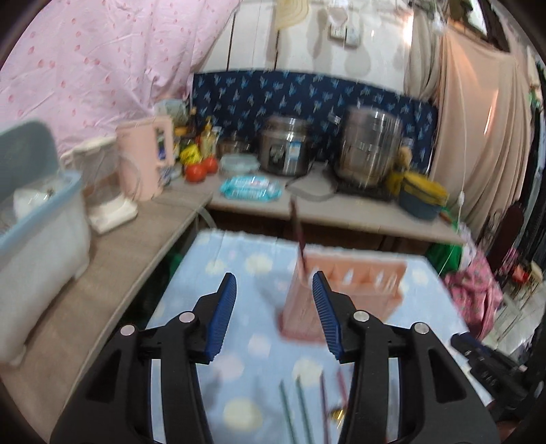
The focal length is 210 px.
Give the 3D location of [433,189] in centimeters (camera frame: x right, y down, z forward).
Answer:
(73.5, -14.9, 75.4)

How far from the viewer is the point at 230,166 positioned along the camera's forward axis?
78.7 centimetres

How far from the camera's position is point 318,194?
795mm

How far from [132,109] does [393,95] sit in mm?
1277

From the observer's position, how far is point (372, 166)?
2.483 ft

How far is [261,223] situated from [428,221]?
72.3 centimetres

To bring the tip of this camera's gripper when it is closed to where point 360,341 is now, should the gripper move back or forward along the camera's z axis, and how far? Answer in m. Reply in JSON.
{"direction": "back", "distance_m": 0.067}

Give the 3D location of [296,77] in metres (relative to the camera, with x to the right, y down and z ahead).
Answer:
(0.121, -0.755, 0.905)

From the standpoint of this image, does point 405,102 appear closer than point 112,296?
No

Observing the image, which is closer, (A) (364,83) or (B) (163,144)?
(B) (163,144)

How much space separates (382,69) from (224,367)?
4.891ft

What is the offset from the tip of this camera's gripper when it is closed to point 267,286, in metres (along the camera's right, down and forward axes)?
(-0.011, 0.093, 0.273)

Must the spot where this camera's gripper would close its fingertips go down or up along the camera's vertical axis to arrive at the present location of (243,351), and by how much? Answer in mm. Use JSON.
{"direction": "down", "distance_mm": 166}

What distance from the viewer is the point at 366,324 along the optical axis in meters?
0.07

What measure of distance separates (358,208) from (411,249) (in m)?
0.36

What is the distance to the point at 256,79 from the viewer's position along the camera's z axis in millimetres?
935

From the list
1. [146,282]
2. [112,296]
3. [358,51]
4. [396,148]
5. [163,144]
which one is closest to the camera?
[112,296]

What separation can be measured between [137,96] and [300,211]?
0.79m

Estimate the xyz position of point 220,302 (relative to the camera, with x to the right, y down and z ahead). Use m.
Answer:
(-0.024, 0.037, 0.089)

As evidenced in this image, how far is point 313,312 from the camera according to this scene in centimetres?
26.4

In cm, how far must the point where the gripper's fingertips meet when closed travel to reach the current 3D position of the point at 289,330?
21.3

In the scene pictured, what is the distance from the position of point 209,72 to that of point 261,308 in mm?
1196

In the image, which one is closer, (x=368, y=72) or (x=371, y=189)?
(x=371, y=189)

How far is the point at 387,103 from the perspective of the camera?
0.90 m

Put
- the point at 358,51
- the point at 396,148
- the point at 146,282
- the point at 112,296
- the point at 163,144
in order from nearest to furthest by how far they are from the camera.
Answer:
the point at 112,296, the point at 146,282, the point at 163,144, the point at 396,148, the point at 358,51

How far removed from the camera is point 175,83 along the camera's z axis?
0.82 meters

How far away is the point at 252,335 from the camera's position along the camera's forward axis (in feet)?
1.00
